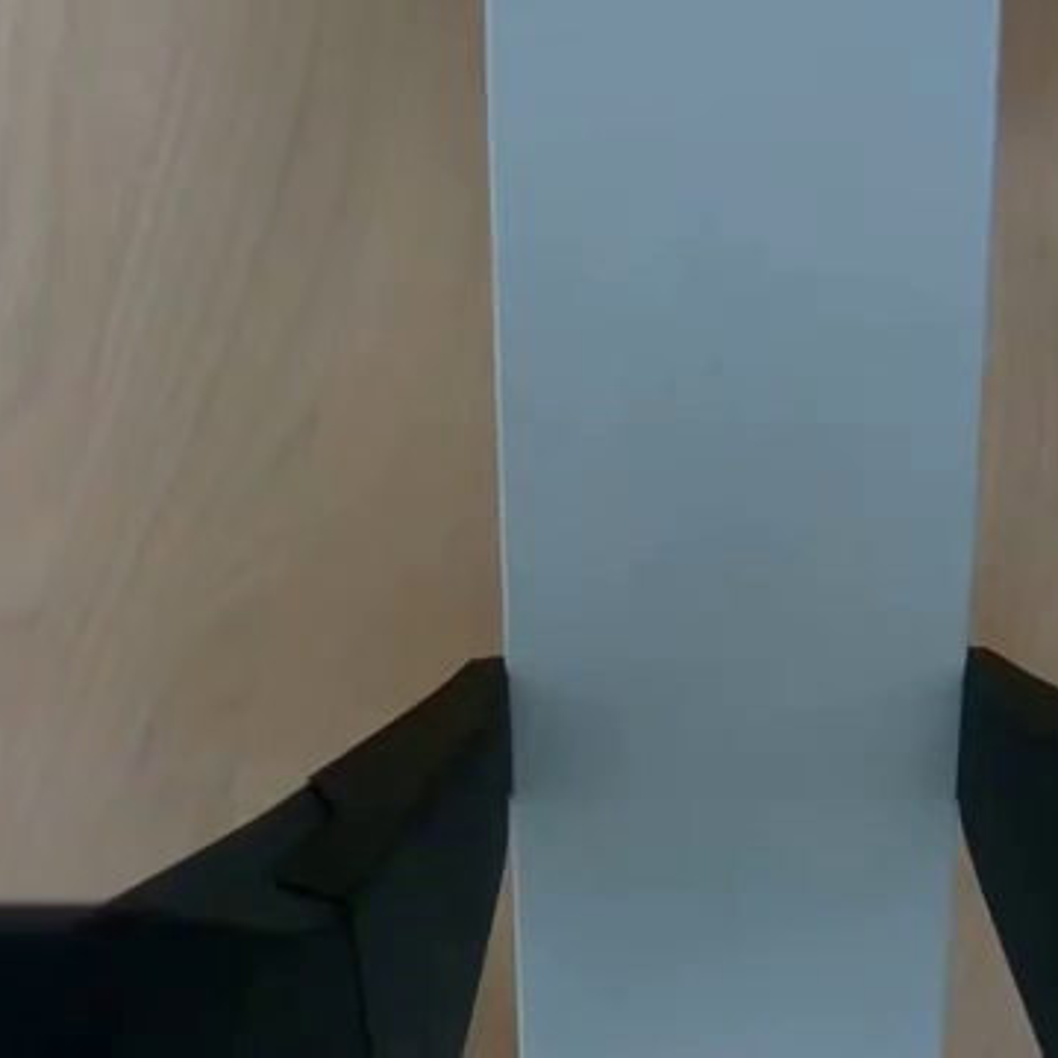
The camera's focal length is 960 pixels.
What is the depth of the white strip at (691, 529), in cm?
10.1
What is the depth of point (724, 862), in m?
0.104
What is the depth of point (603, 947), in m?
0.107
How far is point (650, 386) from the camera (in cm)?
9.8
